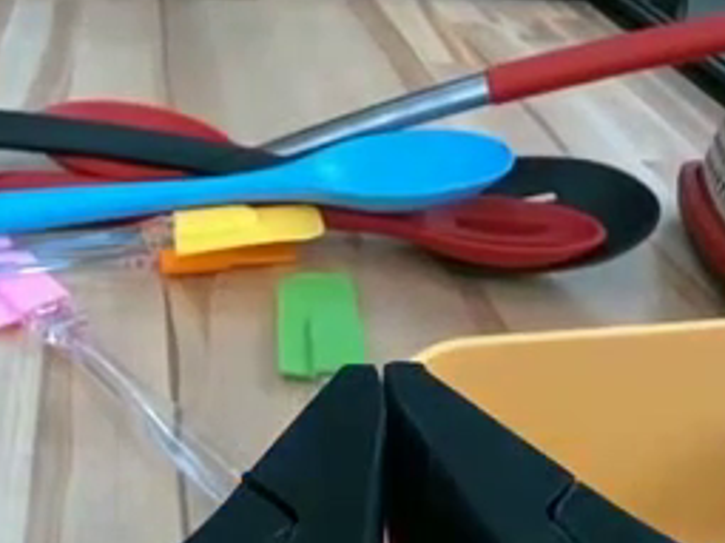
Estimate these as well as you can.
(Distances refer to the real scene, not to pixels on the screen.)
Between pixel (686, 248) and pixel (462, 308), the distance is thirteen centimetres.
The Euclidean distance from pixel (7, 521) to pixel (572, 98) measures forty-four centimetres.
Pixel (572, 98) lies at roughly fifty-nine centimetres from the camera.
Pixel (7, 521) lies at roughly twenty-six centimetres from the camera.
